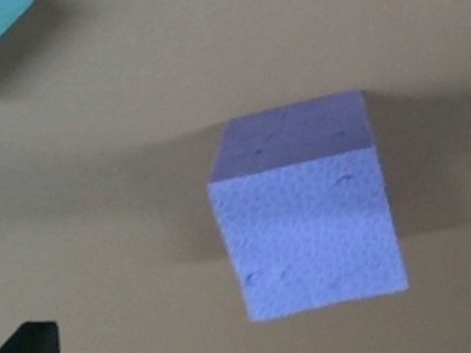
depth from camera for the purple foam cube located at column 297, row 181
~9.9 in.

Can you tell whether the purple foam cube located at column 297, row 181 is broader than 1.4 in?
Yes.

